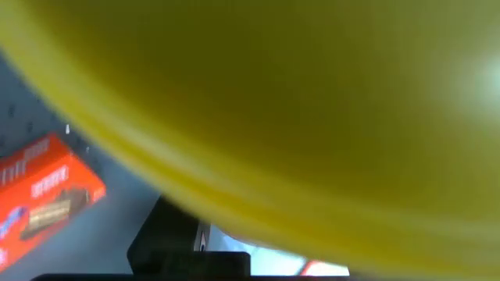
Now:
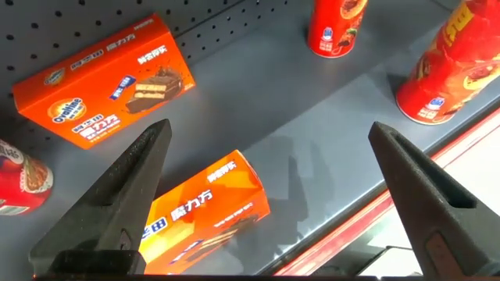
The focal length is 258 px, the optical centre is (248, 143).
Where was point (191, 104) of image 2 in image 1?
[102, 213]
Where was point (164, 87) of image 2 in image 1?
[67, 203]
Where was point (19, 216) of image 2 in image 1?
out of view
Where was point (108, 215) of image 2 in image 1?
out of view
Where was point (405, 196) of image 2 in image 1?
on the gripper
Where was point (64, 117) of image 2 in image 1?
out of view
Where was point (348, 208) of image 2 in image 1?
out of view
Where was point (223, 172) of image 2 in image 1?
out of view
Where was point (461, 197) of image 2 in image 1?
on the gripper
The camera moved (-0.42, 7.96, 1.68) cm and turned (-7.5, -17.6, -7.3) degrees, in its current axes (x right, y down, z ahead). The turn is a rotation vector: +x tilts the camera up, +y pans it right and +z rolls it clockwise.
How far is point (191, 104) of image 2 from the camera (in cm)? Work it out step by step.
Match in image 1: (102, 213)
Lens distortion: small
Corrected for the turn = (102, 213) rotated by (7.5, 17.6, 7.3) degrees = (191, 160)
Disparity in y = 160 - 104 = 56 px
Pixels from centre = 160 - 143 = 17 px
Depth = (focal length × move down - pixels from centre × move ahead) / disparity = (258 × 7.96 - 17 × 1.68) / 56 = (2053.68 - 28.56) / 56 = 2025.12 / 56 = 36.2 cm
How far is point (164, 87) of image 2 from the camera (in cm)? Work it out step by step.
Match in image 1: (67, 203)
Lens distortion: small
Corrected for the turn = (67, 203) rotated by (7.5, 17.6, 7.3) degrees = (166, 147)
Disparity in y = 147 - 87 = 60 px
Pixels from centre = 147 - 143 = 4 px
Depth = (focal length × move down - pixels from centre × move ahead) / disparity = (258 × 7.96 - 4 × 1.68) / 60 = (2053.68 - 6.72) / 60 = 2046.96 / 60 = 34.1 cm
